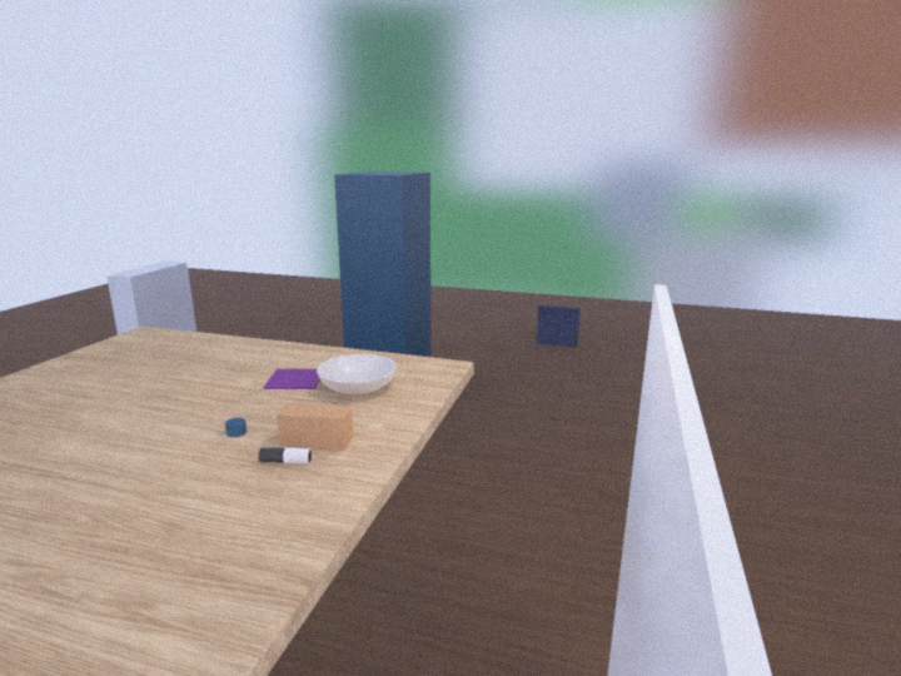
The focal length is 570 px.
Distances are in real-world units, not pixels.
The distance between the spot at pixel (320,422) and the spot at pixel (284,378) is 29.6 cm.
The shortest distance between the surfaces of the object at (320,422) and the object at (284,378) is 17.1 cm.
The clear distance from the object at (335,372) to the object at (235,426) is 15.7 cm.
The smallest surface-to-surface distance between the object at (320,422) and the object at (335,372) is 11.8 cm.
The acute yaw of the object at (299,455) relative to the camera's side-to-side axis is 3°.
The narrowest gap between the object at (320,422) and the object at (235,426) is 6.8 cm.
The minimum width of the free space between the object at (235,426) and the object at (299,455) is 8.3 cm.
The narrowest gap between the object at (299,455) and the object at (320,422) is 2.9 cm.
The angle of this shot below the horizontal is 18°.
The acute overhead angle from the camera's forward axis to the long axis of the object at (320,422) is 82°.
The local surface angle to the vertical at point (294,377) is 90°.
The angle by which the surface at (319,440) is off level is 90°.
